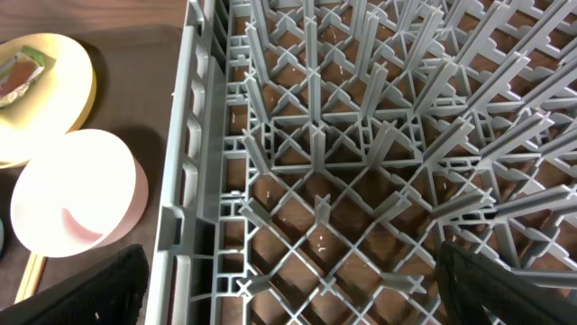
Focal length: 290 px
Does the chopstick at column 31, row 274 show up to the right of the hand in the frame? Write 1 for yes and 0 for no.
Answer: 0
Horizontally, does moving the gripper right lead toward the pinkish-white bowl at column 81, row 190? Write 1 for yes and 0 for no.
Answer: 0
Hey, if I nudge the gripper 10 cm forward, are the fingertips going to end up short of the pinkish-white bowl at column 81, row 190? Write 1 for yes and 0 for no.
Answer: 1
